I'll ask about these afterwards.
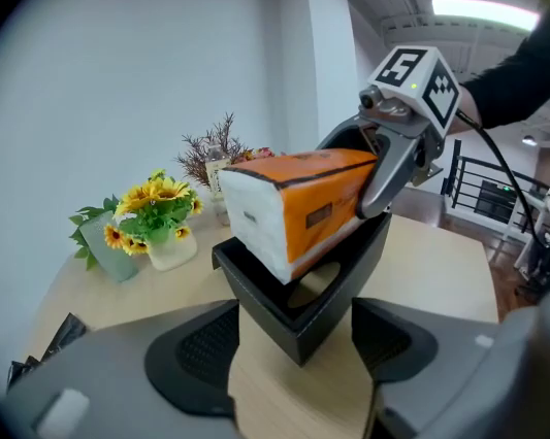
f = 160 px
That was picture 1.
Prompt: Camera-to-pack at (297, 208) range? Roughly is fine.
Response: 0.08 m

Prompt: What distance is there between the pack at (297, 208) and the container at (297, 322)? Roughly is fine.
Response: 0.07 m

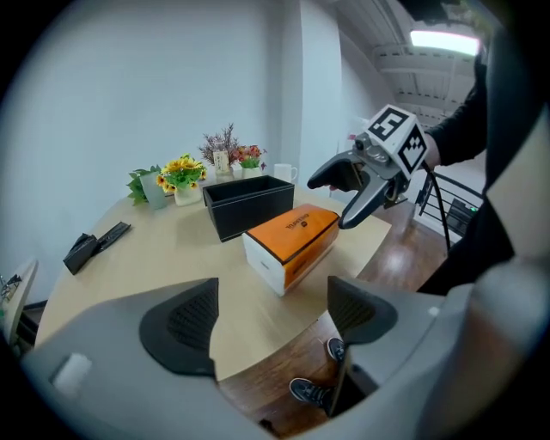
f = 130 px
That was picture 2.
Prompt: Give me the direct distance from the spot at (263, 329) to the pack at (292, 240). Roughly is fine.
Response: 0.12 m

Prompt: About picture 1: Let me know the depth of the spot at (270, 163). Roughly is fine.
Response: 0.11 m

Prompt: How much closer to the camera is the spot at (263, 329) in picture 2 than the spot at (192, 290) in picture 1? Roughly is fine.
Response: 0.10 m

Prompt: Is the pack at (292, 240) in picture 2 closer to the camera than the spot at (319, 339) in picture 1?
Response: no

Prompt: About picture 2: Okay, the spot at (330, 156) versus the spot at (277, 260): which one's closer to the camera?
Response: the spot at (277, 260)

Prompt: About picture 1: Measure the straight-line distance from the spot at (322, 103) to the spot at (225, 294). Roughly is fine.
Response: 0.99 m

